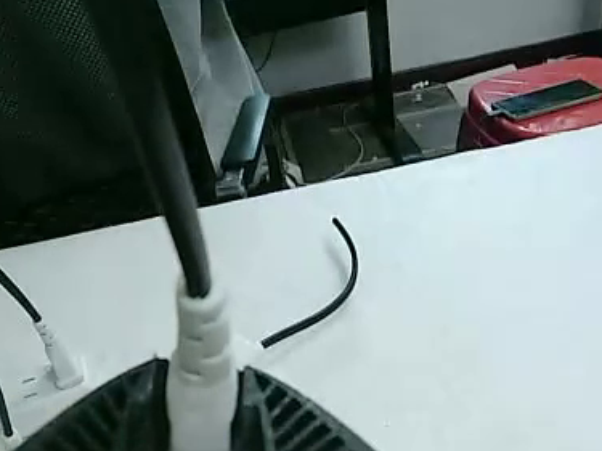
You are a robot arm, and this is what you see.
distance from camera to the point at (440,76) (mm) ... 1689
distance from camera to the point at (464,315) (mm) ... 377
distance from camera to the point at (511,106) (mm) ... 1061
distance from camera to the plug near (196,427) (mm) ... 119
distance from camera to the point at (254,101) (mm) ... 873
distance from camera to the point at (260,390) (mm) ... 121
